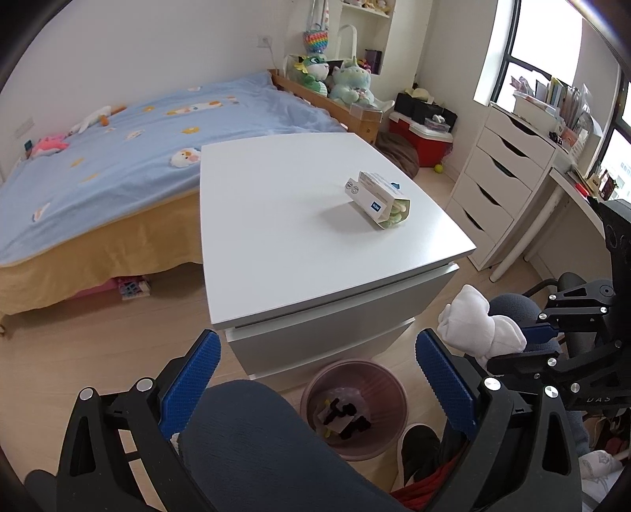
**What's the distance to the bin at <389, 378> from the camera position?**
About 0.447m.

**Can you tell how far the blue-covered bed at <138, 138> is from the camera?**
About 0.623m.

**The opened snack box at <377, 197> is how far from the red cooler at <422, 142>?**
About 1.452m.

**depth from camera for the cloth at <479, 325>**
About 0.125m.

